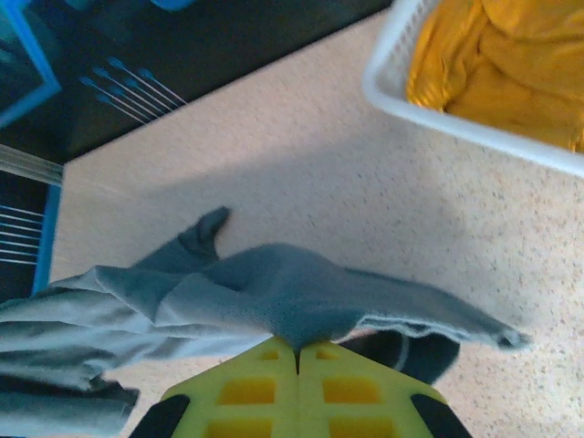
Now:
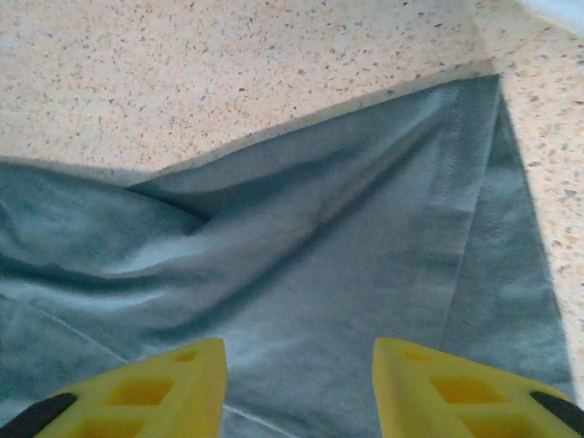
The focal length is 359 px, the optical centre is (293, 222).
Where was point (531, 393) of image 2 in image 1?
on the gripper
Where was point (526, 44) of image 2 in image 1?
[434, 137]
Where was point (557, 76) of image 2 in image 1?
[448, 148]
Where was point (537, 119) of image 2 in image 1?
[442, 166]
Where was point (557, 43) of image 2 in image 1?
[445, 136]
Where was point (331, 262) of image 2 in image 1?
[352, 242]
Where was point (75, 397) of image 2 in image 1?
on the gripper
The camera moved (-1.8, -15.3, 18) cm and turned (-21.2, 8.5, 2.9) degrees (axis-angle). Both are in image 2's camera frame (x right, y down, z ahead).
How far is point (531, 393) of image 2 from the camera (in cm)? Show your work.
In image 1: it moves with the camera, so can't triangulate
Depth by eye ≈ 6.2 cm
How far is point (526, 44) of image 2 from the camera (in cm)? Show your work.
In image 1: (434, 137)
Lens distortion: small
Without the rotation = (434, 137) rotated by (21.2, -8.5, -2.9) degrees = (386, -23)
Disparity in x = 386 - 526 = -140 px
Pixels from centre = 386 - 293 = 93 px
Depth = (focal length × move right - pixels from centre × move ahead) / disparity = (359 × (-1.8) - 93 × 18) / (-140) = (-646.2 - 1674) / (-140) = -2320.2 / (-140) = 16.6 cm
